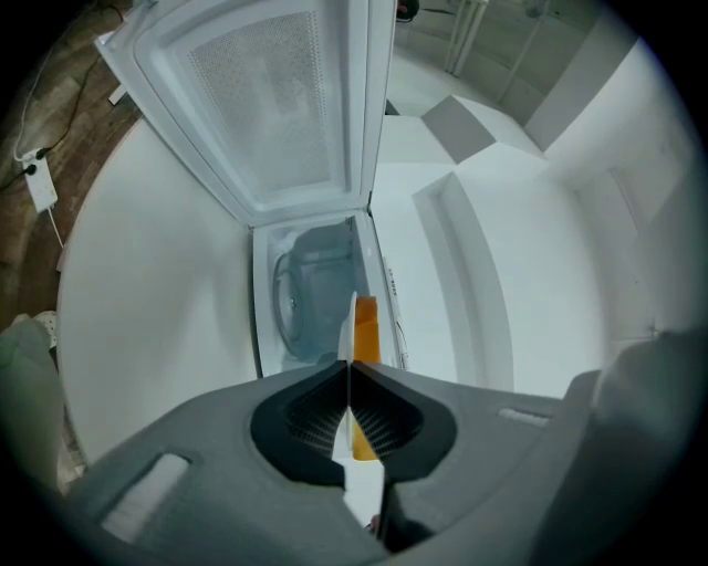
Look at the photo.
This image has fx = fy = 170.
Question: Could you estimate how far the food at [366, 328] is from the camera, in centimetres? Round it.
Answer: 13

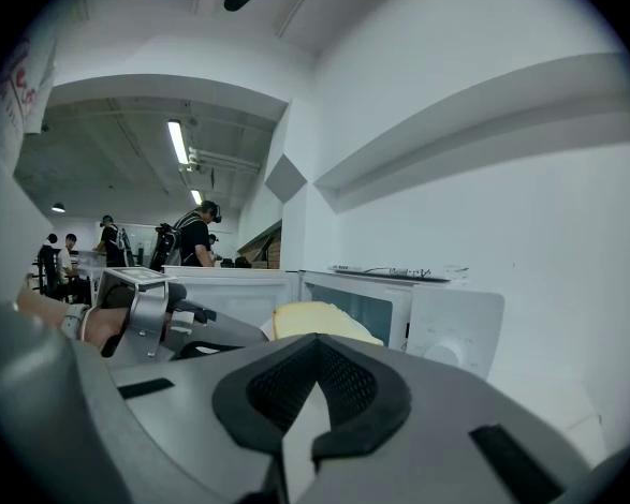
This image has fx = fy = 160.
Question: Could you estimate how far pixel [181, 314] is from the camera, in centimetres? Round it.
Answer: 13

